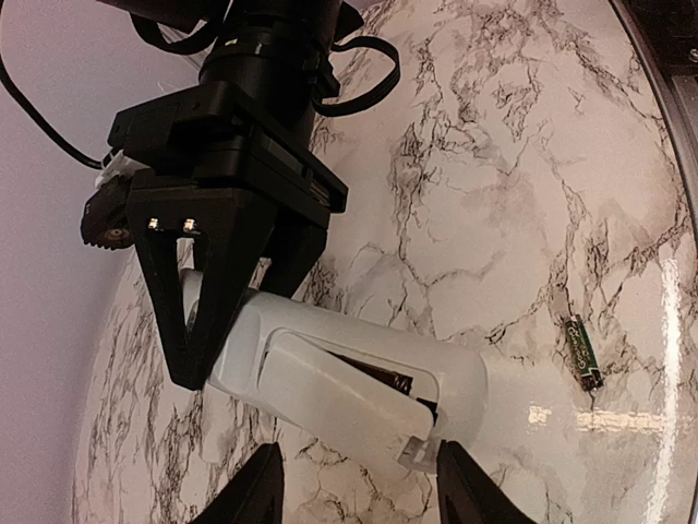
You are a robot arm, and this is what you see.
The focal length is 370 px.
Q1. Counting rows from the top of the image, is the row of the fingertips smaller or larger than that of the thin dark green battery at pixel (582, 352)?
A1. The row number is larger for the fingertips.

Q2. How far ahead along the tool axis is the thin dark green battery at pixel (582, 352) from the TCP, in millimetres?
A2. About 72mm along the axis.

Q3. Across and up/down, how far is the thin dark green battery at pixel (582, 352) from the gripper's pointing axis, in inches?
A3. Go 4.7in right and 0.8in down.

